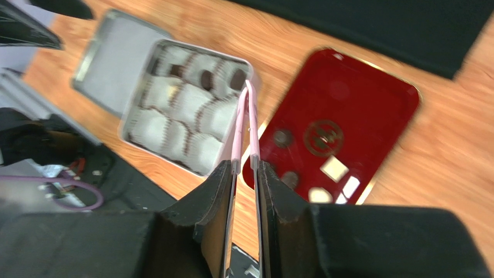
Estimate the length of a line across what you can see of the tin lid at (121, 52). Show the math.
True size ≈ 19.1 cm
Endpoints: (91, 100), (142, 20)
Size in the image = sqrt((142 - 91)^2 + (100 - 20)^2) = 95 px
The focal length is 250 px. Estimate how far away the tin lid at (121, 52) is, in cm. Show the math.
Distance from the camera = focal length * true size / size in the image = 250 * 19.1 / 95 = 50.3 cm
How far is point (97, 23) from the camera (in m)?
0.525
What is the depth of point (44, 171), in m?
0.510
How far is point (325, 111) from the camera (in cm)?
36.8
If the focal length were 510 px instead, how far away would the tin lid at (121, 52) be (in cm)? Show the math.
Distance from the camera = focal length * true size / size in the image = 510 * 19.1 / 95 = 102.5 cm
